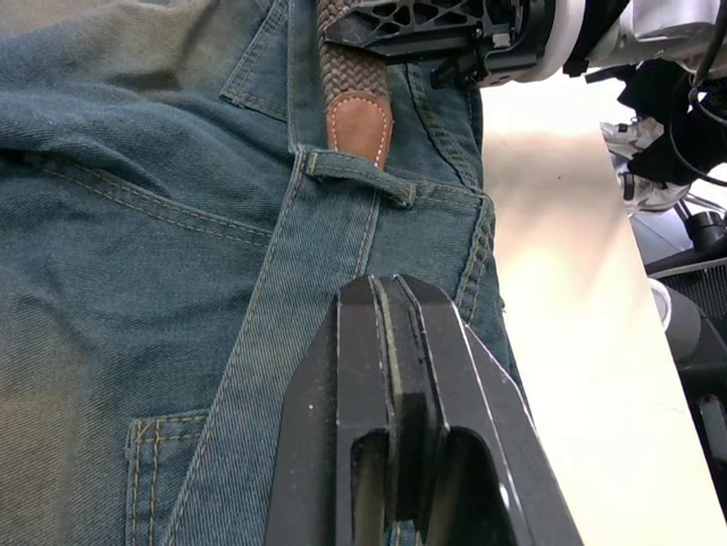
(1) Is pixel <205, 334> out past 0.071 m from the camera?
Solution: yes
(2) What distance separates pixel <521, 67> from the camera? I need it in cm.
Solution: 17.5 cm
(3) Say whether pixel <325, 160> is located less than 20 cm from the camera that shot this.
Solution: yes
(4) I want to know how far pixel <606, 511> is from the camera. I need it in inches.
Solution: 6.8 in
